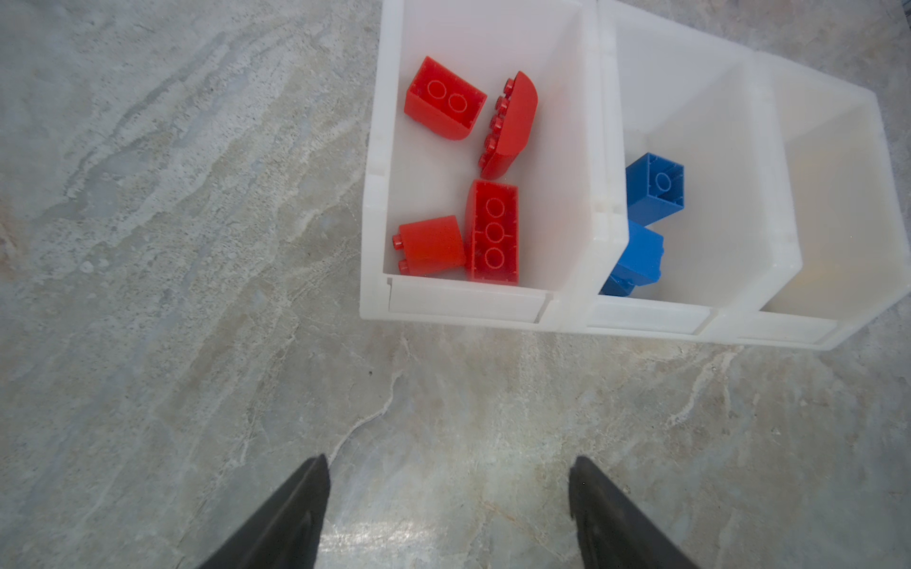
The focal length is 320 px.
[request] Tell me whether the jaws would still fall short of the smooth blue lego at <653, 174> once pushed 32 centimetres along their axis.
[reply] No
[request] In the eye-in-hand camera, how far vertically is the smooth blue lego at <653, 174> from the gripper's approach line? (in cm) Use a full sentence.
[reply] In the wrist camera image, the vertical offset of the smooth blue lego at <653, 174> from the gripper's pointing line is 5.3 centimetres up.
[request] Where does the smooth blue lego at <653, 174> sit, left or right, with respect to the gripper? Use a full sentence.
[reply] Aligning the TCP with the smooth blue lego at <653, 174> requires a shift to the right.
